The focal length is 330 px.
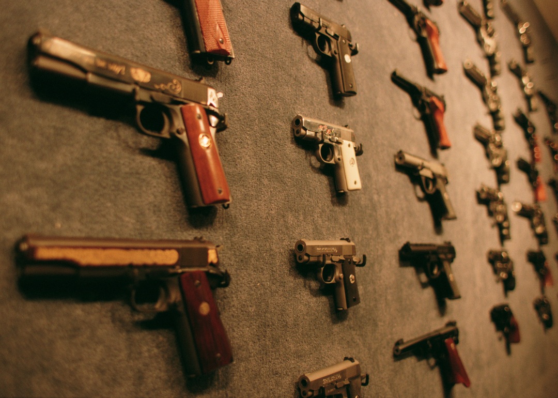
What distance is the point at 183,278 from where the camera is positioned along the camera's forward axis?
908mm

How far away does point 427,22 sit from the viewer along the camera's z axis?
2.59 meters

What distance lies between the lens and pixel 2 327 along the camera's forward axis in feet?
2.31

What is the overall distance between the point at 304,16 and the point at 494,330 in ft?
9.36

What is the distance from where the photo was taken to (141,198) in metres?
0.96

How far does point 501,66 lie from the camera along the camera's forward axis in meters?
3.86

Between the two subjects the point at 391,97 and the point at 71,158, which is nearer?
the point at 71,158

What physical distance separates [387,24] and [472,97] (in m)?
1.45

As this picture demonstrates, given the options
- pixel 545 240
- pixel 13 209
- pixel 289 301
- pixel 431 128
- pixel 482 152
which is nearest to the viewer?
pixel 13 209

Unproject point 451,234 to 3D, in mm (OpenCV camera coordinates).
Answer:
(1302, 271, 2463)

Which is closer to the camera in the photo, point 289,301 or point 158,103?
point 158,103

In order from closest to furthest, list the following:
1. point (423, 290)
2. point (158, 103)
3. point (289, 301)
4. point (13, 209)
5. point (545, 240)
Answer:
1. point (13, 209)
2. point (158, 103)
3. point (289, 301)
4. point (423, 290)
5. point (545, 240)

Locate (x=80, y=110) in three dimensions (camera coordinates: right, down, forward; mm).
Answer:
(-544, -243, 895)

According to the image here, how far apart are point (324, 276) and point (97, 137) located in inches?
40.2

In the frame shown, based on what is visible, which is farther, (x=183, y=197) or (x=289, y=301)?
(x=289, y=301)

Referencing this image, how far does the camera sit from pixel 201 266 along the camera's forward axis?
3.16 ft

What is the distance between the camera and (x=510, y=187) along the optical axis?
3.54 meters

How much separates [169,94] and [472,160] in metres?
2.85

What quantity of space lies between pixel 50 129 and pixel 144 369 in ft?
2.23

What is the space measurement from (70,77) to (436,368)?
2352 mm

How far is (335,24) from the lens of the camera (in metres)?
1.70

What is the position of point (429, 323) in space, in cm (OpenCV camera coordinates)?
(95, 78, 206)

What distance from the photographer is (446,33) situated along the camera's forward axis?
291 centimetres
